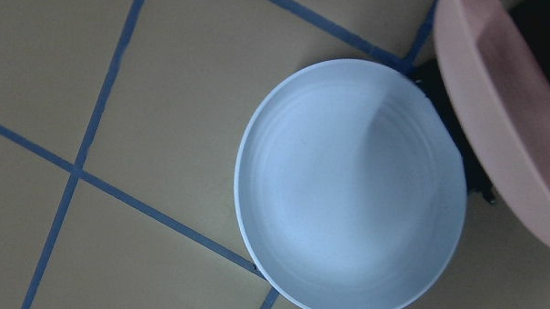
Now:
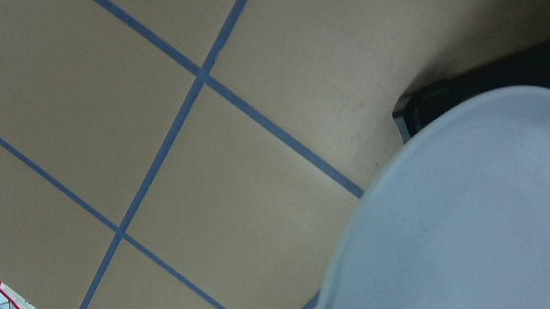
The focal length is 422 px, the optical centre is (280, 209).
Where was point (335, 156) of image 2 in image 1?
[211, 229]
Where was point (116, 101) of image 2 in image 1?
out of view
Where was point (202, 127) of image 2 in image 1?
[82, 220]
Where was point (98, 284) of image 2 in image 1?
out of view
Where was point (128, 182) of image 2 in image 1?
[14, 286]
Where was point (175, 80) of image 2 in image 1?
[51, 179]
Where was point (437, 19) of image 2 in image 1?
hidden
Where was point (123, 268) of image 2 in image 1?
out of view
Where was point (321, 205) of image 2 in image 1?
[208, 278]
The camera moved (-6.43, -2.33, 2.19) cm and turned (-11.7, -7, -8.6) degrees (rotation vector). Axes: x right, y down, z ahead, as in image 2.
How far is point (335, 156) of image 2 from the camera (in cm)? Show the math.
Match in image 1: (211, 229)
Lens distortion: small
Corrected for the turn = (211, 229) rotated by (11.7, 7, 8.6) degrees = (267, 136)
Disparity in x = 267 - 335 = -68 px
Pixels from centre = 267 - 280 = -13 px
Depth = (focal length * move right - pixels from centre * move ahead) / disparity = (422 * (-6.43) - (-13) * 2.19) / (-68) = (-2713.46 - (-28.47)) / (-68) = -2684.99 / (-68) = 39.5 cm
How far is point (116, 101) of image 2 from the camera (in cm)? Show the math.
Match in image 1: out of view, so can't triangulate
Depth ≈ 44.7 cm
